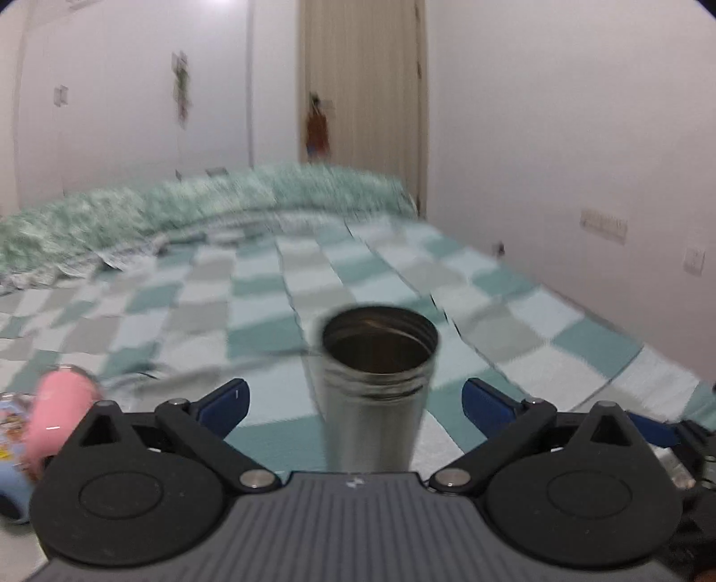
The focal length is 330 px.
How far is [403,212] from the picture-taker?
106.3 cm

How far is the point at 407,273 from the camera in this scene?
592mm

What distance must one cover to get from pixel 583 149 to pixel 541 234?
0.510 metres

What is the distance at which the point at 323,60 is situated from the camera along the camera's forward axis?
1.741m

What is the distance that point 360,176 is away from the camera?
3.555 ft

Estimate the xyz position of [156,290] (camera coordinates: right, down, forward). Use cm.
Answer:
(-38.2, -1.4, 55.6)

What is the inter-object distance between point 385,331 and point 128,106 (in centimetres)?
221.0

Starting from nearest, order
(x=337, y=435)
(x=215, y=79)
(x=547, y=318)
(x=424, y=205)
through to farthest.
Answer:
(x=337, y=435), (x=547, y=318), (x=215, y=79), (x=424, y=205)

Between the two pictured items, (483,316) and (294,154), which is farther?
(294,154)

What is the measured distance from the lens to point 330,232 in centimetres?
86.6

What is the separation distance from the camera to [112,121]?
1.422m

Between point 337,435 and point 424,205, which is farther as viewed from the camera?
point 424,205

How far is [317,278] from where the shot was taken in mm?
613

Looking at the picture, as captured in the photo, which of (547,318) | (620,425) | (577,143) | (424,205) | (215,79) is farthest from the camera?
(424,205)

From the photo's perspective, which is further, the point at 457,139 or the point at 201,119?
the point at 457,139

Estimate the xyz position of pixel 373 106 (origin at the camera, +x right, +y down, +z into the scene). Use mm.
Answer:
(106, -1274, 1983)

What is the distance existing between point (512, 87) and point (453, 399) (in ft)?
5.897

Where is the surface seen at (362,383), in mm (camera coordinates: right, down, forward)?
(2, 39, 149)

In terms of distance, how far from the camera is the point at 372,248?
73.2 centimetres

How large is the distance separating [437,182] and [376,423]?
2342mm

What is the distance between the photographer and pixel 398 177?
224.9 cm

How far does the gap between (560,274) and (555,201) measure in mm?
361

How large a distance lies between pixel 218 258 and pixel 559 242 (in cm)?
148.5
